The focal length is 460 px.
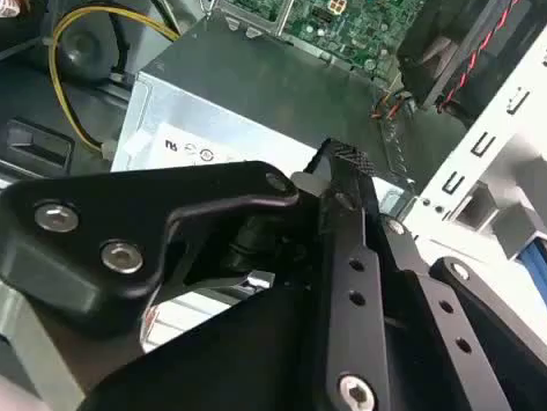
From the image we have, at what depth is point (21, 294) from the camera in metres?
0.075

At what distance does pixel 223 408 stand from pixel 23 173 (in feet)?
0.710

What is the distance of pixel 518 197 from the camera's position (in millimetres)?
385

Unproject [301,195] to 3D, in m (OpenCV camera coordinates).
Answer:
(0.008, -0.003, 0.126)

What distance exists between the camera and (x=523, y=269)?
0.434 metres

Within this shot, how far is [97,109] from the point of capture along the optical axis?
0.352 m

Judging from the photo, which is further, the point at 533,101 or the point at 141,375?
the point at 533,101

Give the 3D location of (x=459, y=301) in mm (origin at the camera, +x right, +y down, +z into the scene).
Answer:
(46, 23, 109)

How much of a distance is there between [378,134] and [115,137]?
0.613 ft

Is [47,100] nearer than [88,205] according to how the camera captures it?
No

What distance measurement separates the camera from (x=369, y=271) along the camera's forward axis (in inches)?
3.74

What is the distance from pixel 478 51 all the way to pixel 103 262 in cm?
16.7

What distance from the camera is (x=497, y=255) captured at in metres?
0.427

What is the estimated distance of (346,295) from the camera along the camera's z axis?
84mm

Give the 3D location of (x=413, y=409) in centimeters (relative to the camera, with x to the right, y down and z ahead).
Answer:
(2.3, 3.4, 7.5)

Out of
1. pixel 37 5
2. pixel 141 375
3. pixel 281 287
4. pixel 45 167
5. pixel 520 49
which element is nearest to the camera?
pixel 141 375

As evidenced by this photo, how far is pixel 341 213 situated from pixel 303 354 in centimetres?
4.7

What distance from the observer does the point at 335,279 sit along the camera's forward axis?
0.087m

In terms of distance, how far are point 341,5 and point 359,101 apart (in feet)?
0.228

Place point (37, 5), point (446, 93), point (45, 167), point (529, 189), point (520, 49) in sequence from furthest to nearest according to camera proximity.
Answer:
point (529, 189) > point (37, 5) > point (45, 167) > point (446, 93) > point (520, 49)

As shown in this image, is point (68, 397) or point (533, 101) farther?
point (533, 101)

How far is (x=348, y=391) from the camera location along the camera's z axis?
6.6cm
